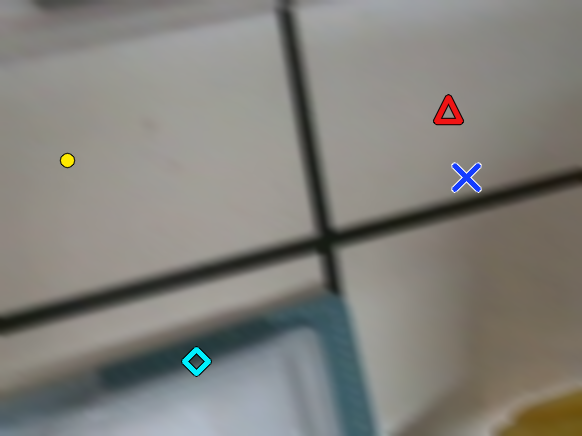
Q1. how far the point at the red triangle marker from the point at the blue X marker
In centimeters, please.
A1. 1.7

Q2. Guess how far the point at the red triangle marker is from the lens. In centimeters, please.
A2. 18.4

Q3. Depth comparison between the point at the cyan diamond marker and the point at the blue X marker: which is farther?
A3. point at the blue X marker

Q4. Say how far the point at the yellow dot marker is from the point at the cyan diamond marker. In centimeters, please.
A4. 4.9

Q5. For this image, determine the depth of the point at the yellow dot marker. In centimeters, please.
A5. 14.4

